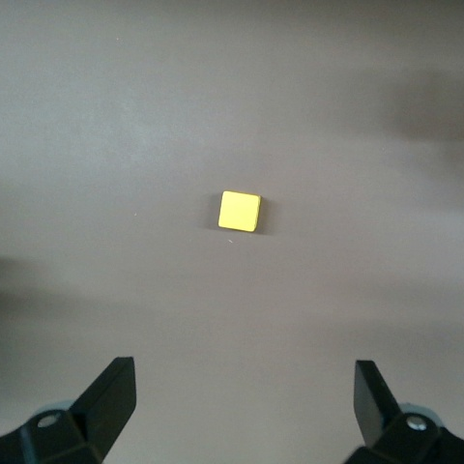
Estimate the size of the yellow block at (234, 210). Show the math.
Physical size ≈ 5.3 cm
Edge pixels: (220, 208), (258, 214)
Size in pixels = √((258 - 220)² + (214 - 208)²) = 38 px
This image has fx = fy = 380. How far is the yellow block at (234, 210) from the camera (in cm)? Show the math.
Distance = focal length · physical size / size in pixels = 380 · 5.3 / 38 = 53.0 cm
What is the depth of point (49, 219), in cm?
57.1
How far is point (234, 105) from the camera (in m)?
0.55
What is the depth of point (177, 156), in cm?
55.5
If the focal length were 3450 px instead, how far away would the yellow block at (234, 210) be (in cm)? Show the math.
Distance = focal length · physical size / size in pixels = 3450 · 5.3 / 38 = 481.2 cm
